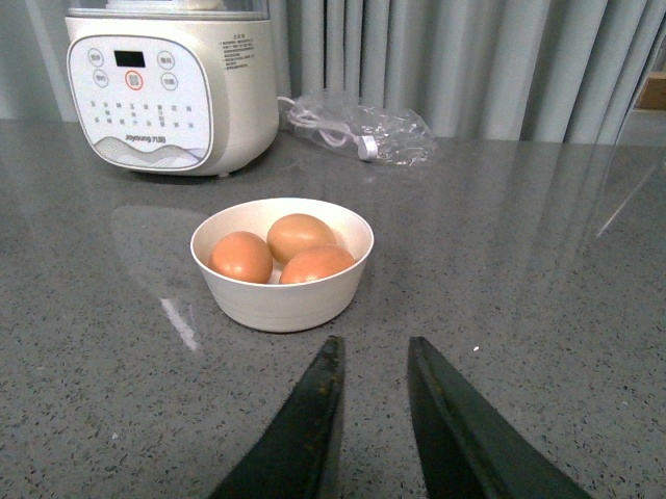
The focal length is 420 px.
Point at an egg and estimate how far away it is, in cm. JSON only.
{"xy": [241, 257], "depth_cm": 26.1}
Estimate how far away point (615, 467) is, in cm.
18.8
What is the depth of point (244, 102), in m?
0.444
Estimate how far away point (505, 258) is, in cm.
34.5
